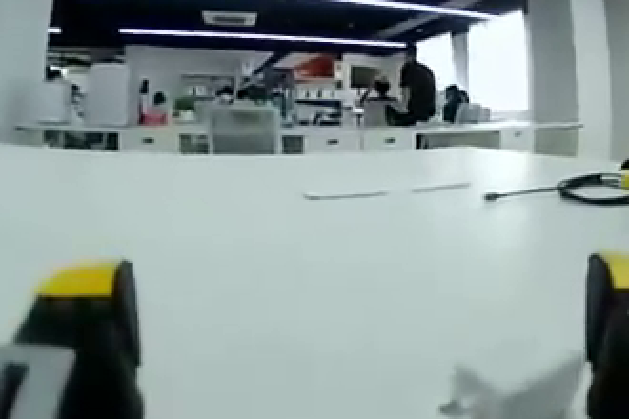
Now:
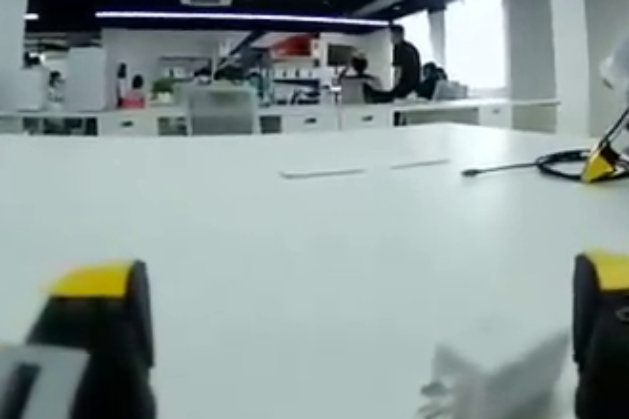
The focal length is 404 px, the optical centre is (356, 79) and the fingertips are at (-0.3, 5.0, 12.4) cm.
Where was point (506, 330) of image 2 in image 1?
[523, 351]
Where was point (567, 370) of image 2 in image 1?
[581, 387]
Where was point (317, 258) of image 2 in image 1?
[336, 279]
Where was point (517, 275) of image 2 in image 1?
[535, 298]
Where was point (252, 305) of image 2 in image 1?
[266, 322]
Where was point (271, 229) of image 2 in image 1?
[290, 249]
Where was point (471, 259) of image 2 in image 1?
[490, 283]
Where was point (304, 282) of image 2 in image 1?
[321, 302]
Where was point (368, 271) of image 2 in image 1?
[387, 293]
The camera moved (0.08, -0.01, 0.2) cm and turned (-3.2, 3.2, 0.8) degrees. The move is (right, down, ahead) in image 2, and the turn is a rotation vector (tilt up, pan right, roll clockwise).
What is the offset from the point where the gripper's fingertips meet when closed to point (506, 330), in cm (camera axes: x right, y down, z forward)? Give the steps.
Same point in image 1: (523, 351)
Lens distortion: too large to triangulate
Depth ≈ 12.4 cm
Right of the camera ≈ 5.7 cm
Down from the camera ≈ 9.6 cm
From the fingertips = (right, down, depth) - fingertips = (5.7, 9.6, 12.4) - (-0.3, 5.0, 12.4) = (6.0, 4.6, 0.0) cm
Between the fingers? no
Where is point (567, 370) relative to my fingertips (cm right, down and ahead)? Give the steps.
Same point in image 1: (581, 387)
Lens distortion: too large to triangulate
Depth ≈ 13.0 cm
Right of the camera ≈ 9.7 cm
Down from the camera ≈ 13.4 cm
From the fingertips = (right, down, depth) - fingertips = (9.7, 13.4, 13.0) - (-0.3, 5.0, 12.4) = (10.0, 8.4, 0.6) cm
Between the fingers? no
